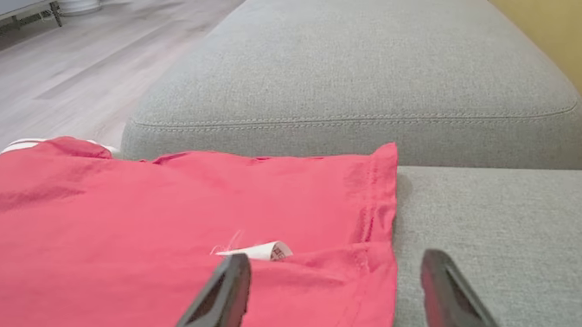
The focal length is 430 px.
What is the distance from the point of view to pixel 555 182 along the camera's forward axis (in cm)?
26.0

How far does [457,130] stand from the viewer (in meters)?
0.445

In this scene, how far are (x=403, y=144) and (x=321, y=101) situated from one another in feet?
0.334

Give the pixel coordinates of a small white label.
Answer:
(259, 250)

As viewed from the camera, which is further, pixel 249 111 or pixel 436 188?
pixel 249 111

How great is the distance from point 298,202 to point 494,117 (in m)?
0.301

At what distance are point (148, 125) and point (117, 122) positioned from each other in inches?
39.28

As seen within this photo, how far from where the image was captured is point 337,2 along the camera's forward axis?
81.6cm

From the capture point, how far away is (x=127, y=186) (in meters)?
0.287

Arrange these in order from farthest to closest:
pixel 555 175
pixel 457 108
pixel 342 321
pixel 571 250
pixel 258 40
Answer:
pixel 258 40 → pixel 457 108 → pixel 555 175 → pixel 571 250 → pixel 342 321

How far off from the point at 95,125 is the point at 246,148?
111.0 centimetres

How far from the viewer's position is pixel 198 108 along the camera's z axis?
50.4 cm

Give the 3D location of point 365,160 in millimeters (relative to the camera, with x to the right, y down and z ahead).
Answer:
(47, -2, 269)

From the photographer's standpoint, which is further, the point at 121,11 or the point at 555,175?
the point at 121,11

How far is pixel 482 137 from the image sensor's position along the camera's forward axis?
441mm

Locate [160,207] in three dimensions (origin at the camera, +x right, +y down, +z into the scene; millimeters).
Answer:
(-76, 26, 255)

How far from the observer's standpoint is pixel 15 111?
1.625 m

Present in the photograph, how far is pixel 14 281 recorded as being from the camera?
0.184m
